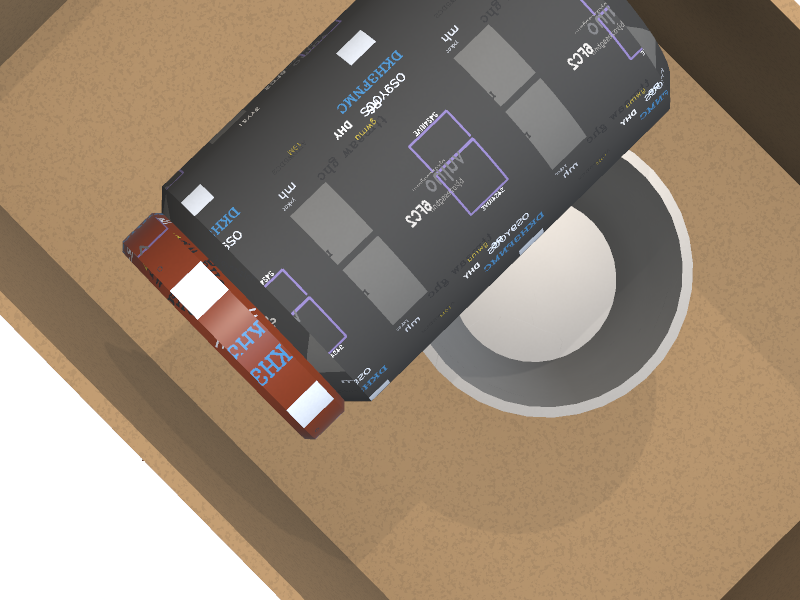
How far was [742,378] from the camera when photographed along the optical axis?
0.734m

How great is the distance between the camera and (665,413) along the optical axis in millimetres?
734

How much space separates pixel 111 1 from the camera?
740 millimetres

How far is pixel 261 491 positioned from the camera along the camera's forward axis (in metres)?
0.685

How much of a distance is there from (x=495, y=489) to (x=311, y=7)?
0.170m

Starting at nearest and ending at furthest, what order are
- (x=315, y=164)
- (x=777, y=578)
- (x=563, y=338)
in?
(x=315, y=164) → (x=777, y=578) → (x=563, y=338)

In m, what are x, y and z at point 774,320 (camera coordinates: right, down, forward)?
(0.123, 0.007, 0.734)

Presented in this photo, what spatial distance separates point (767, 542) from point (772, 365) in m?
0.058

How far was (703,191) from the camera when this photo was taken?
73.5 cm

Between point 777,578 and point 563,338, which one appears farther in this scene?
point 563,338

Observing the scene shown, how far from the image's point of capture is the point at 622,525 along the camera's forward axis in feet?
2.406

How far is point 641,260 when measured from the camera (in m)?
0.697

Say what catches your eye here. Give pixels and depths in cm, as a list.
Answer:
- jar [393, 184]: 57.1 cm

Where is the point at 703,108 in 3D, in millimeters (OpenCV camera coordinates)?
(100, -63, 736)

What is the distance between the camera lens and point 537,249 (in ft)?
2.401

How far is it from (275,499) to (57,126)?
14.7 cm

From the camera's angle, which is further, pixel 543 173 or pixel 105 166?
pixel 105 166

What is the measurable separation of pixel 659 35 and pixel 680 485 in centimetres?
14.7
